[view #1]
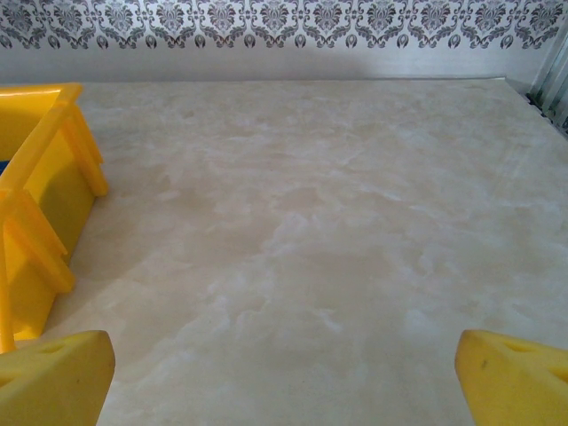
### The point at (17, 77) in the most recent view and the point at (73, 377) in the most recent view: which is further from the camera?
I'd go with the point at (17, 77) in the most recent view.

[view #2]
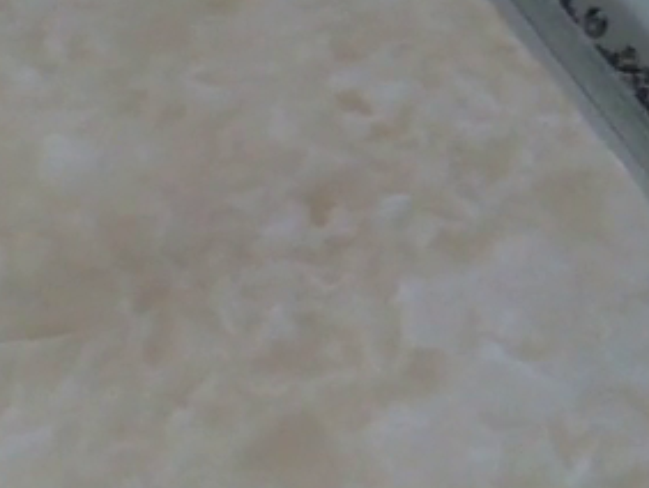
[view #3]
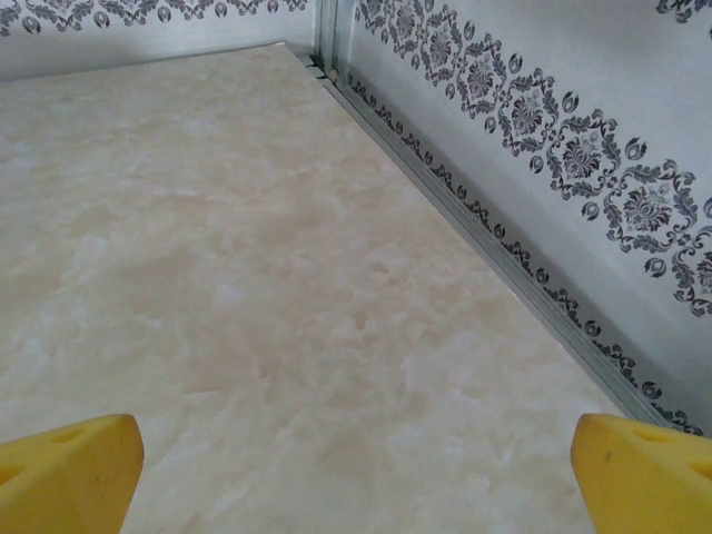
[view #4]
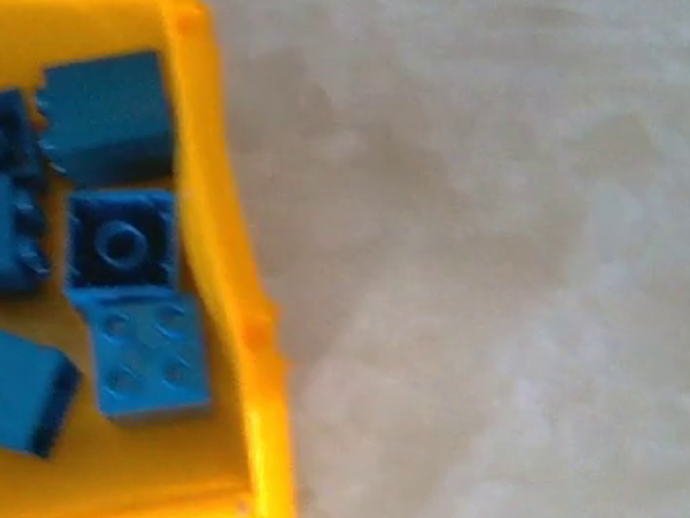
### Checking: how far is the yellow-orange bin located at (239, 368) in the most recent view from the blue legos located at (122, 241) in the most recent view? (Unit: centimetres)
Just about 6.6 centimeters.

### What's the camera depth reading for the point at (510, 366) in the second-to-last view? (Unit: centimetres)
Looks like 28.5 centimeters.

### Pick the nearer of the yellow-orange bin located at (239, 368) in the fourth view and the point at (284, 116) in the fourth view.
The yellow-orange bin located at (239, 368) in the fourth view, it seems.

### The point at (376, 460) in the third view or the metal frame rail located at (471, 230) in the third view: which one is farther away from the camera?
The metal frame rail located at (471, 230) in the third view is more distant.

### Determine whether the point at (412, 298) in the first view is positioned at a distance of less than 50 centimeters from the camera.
Yes.

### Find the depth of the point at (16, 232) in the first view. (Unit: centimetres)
That's 16.3 centimeters.

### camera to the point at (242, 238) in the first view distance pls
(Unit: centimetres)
Maybe 24.4 centimeters.

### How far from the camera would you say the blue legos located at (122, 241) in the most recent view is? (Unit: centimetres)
That's 23.0 centimeters.

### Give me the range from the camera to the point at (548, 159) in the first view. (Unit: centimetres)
Approximately 30.5 centimeters.

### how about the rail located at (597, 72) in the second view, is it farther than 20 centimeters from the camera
Yes.

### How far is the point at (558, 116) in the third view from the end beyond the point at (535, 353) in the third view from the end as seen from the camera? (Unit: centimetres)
The gap is 4.9 centimeters.

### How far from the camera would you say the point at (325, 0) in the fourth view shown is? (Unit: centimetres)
Roughly 31.3 centimeters from the viewpoint.

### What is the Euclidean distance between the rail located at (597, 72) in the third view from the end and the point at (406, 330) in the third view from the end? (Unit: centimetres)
It comes to 18.5 centimeters.

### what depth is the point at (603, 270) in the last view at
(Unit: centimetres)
About 28.8 centimeters.

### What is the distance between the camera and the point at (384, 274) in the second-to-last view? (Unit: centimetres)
32.2 centimeters from the camera.

